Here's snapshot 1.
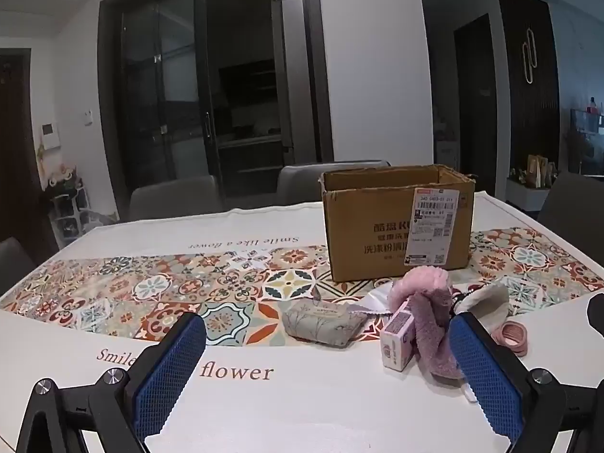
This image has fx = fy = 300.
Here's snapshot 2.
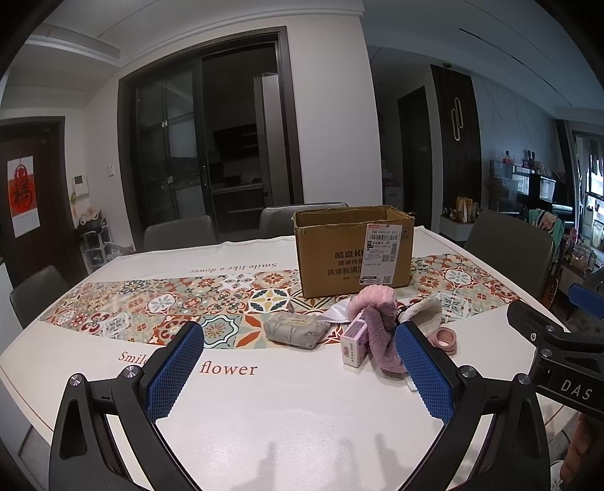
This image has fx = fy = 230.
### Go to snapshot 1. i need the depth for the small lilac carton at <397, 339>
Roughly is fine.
It's roughly 267 mm from the lens.

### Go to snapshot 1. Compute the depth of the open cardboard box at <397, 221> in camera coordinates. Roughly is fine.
I'd say 419 mm.

